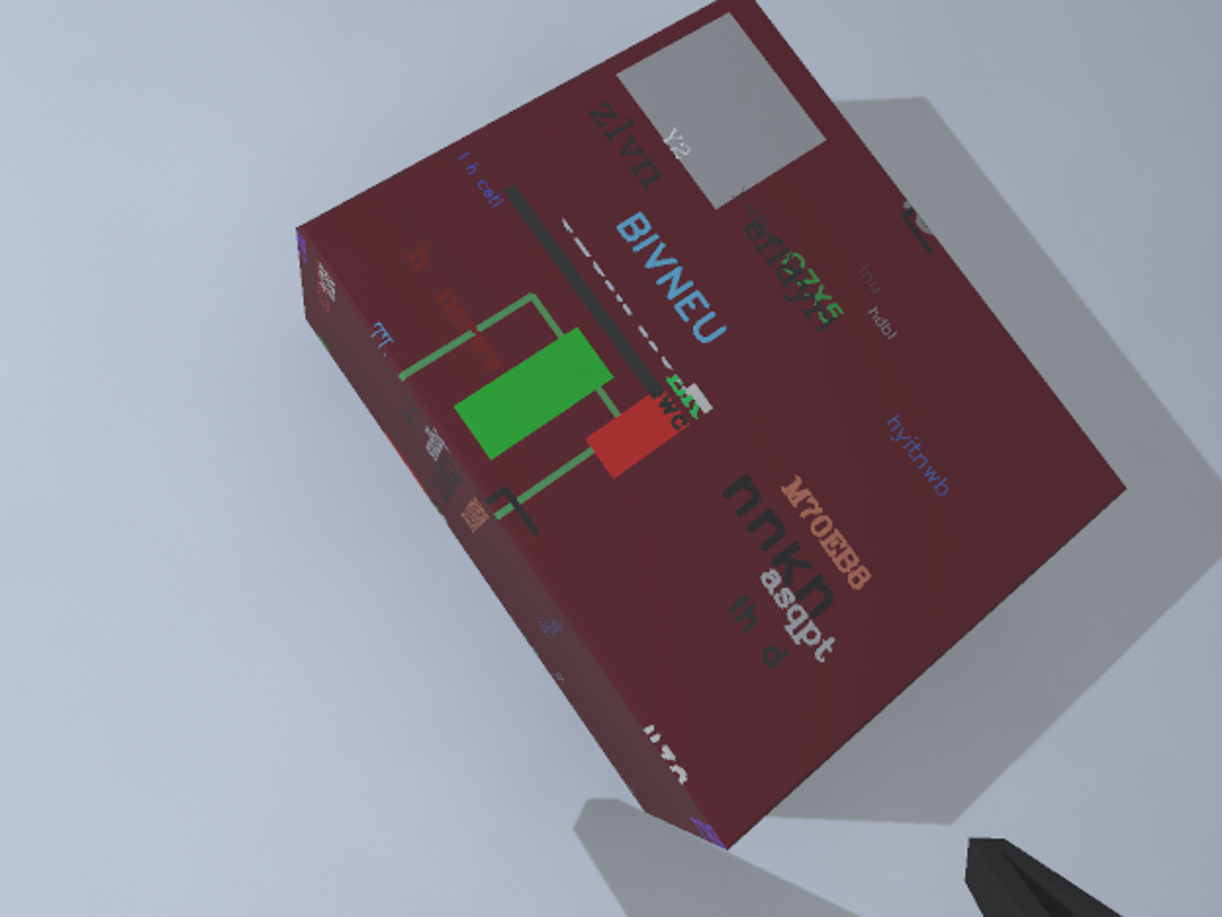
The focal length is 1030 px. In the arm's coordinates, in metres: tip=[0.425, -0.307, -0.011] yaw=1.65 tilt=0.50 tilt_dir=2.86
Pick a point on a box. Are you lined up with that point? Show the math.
Box: pixel (702, 408)
Going straight down, the gripper lands at: (406, 783)
Error right in the image ≈ 0.042 m
Error up in the image ≈ 0.061 m
Image right, in the arm's axes = (cos(yaw), sin(yaw)) = (cos(1.65), sin(1.65)) = (-0.079, 0.997)
Image up, in the arm's axes = (-sin(yaw), cos(yaw)) = (-0.997, -0.079)
Move = error right × image right + error up × image up = 0.042 × (-0.079, 0.997) + 0.061 × (-0.997, -0.079) = (-0.064, 0.037) m
Goal = tip + move = (0.425, -0.307) + (-0.064, 0.037) = (0.361, -0.270) m
Distance to move = √((-0.064)² + 0.037²) = 0.074 m
Lined up (within 0.02 m)? 0.074 ≥ 0.02, so no
